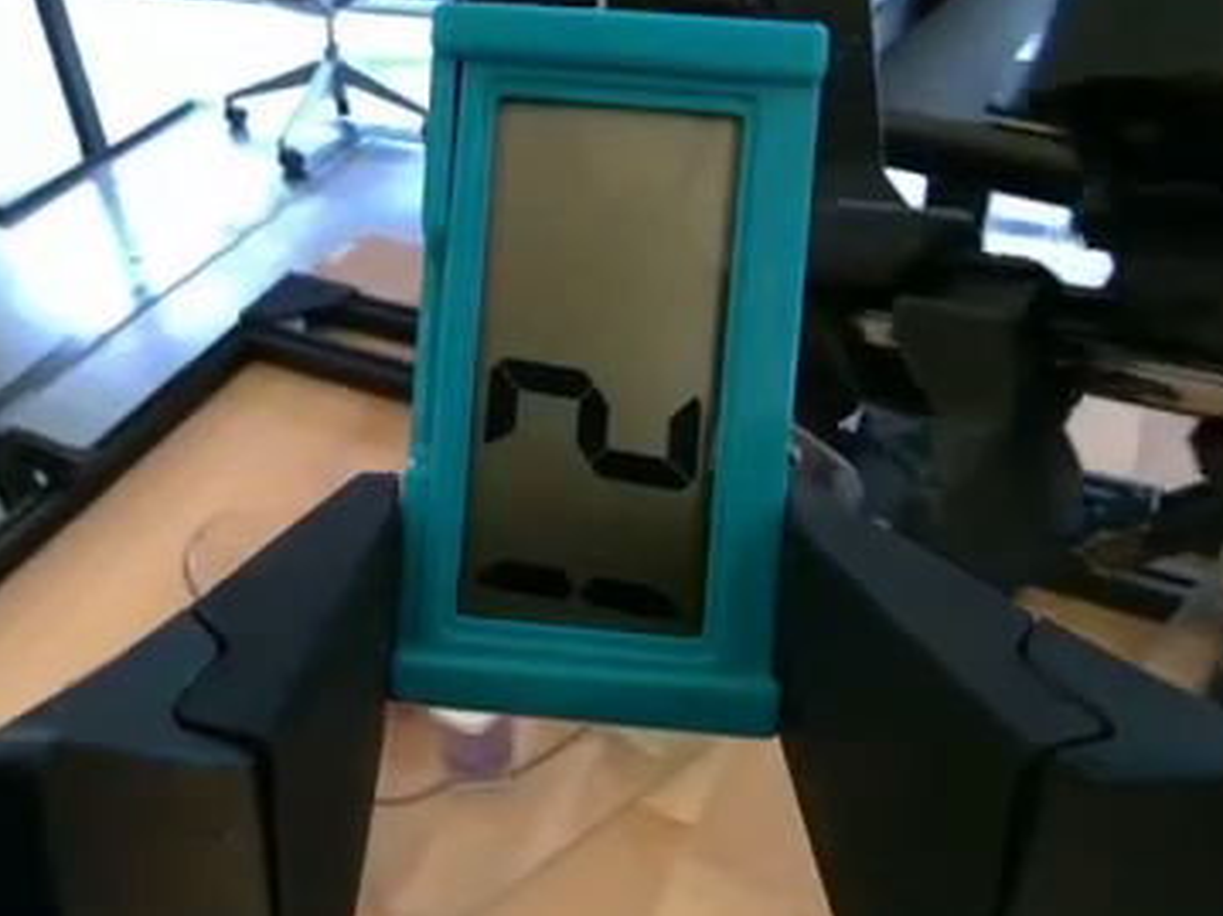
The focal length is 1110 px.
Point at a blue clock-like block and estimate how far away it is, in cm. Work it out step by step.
Position in the image: (519, 52)
Edge pixels: (583, 717), (632, 14)
Apparent size = √((632 − 583)² + (717 − 14)²) = 705 px
Physical size ≈ 6.1 cm
Distance from the camera = focal length × physical size ÷ apparent size = 1110 × 6.1 ÷ 705 = 9.6 cm
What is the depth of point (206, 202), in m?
2.86
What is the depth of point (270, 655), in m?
0.07
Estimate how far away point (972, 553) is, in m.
0.22
